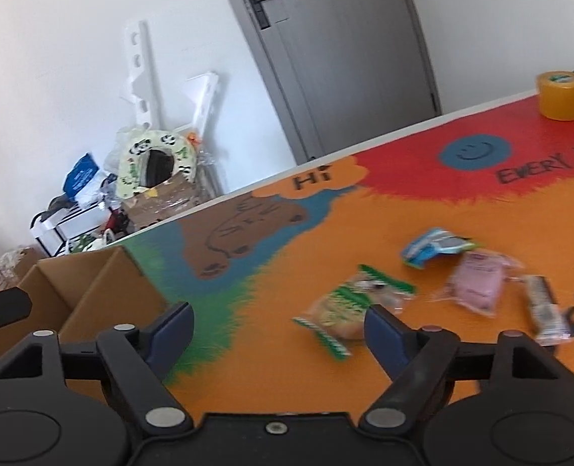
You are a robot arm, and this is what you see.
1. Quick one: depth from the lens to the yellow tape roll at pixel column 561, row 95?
In camera coordinates, the yellow tape roll at pixel column 561, row 95 has a depth of 37.1 centimeters.
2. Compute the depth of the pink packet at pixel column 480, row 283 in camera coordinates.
The estimated depth of the pink packet at pixel column 480, row 283 from the camera is 23.1 centimeters.
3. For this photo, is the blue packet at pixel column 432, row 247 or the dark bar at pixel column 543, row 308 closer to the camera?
Of the blue packet at pixel column 432, row 247 and the dark bar at pixel column 543, row 308, the one in front from the camera's view is the dark bar.
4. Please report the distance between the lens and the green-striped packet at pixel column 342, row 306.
Measured from the camera, the green-striped packet at pixel column 342, row 306 is 27.0 centimeters away.
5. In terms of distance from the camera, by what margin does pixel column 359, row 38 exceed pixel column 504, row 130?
Subtracting the depth of pixel column 504, row 130 from that of pixel column 359, row 38 gives 123.7 centimeters.
